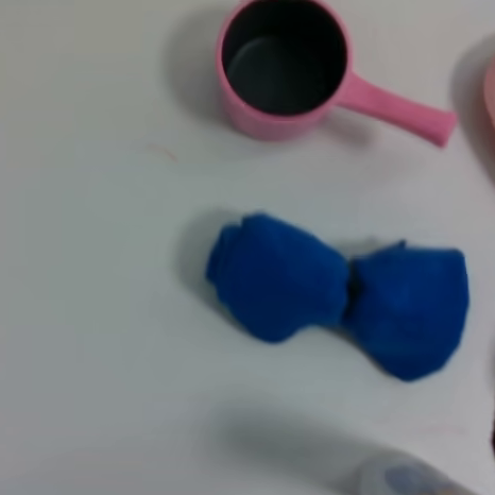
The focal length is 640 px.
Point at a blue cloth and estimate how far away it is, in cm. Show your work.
Position in the image: (337, 292)
Edge pixels: (206, 273), (464, 321)
Size in the image = √((464 − 206)² + (321 − 273)²) = 262 px
Physical size ≈ 16.5 cm
Distance from the camera = focal length × physical size / size in the image = 640 × 16.5 / 262 = 40.3 cm
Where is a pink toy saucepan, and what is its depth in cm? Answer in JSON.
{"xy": [284, 65], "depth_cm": 45.1}
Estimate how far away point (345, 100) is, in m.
0.407
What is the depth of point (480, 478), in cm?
43.9
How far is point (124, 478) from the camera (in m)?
0.437
